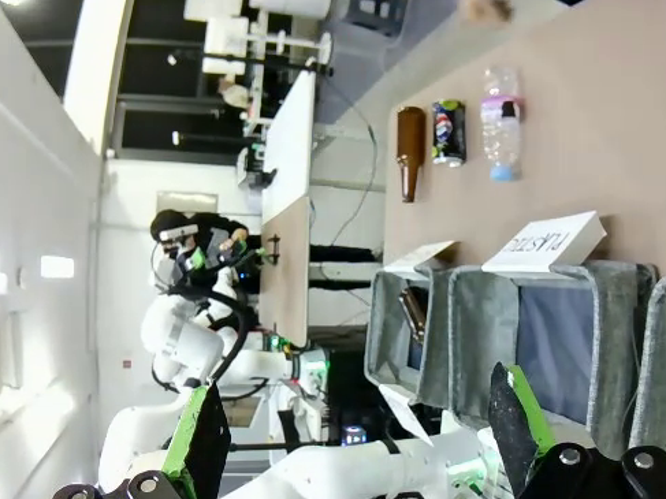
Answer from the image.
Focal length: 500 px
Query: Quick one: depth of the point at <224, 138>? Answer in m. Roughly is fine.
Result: Roughly 6.1 meters
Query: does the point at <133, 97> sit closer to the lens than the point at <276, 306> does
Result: Nope
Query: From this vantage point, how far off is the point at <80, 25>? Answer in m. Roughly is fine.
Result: Roughly 5.3 meters
